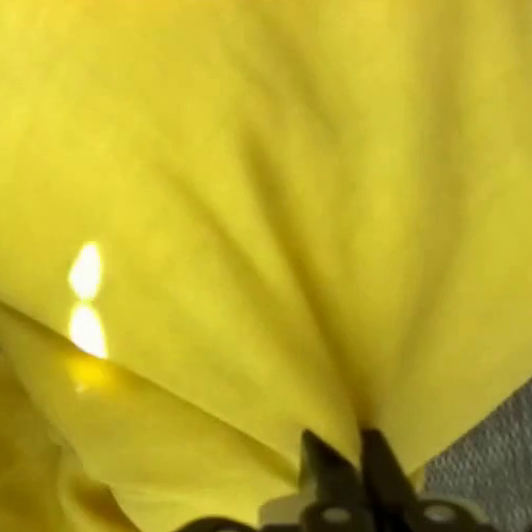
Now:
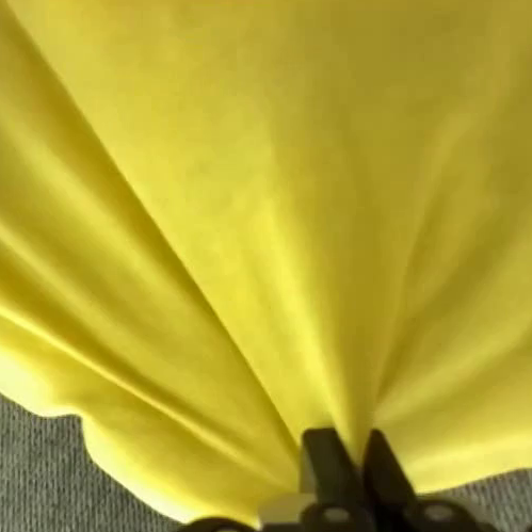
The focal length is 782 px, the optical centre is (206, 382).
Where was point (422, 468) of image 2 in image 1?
moved
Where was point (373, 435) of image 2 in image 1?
moved
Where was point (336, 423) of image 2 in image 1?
moved
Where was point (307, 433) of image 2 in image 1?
moved
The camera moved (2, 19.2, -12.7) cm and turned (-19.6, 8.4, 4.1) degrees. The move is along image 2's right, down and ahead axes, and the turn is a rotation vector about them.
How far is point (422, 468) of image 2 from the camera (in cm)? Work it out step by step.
In image 1: it moved, so can't triangulate
Depth: about 17.0 cm
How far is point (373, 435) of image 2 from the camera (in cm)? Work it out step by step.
In image 1: it moved, so can't triangulate
Depth: about 16.2 cm
